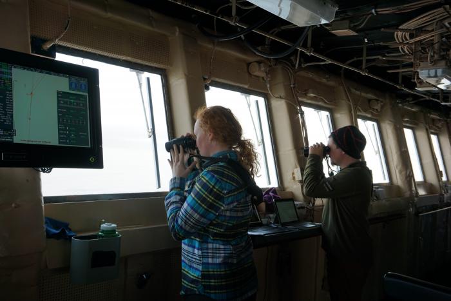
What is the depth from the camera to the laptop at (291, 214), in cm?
254.3
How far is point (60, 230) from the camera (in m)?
1.631
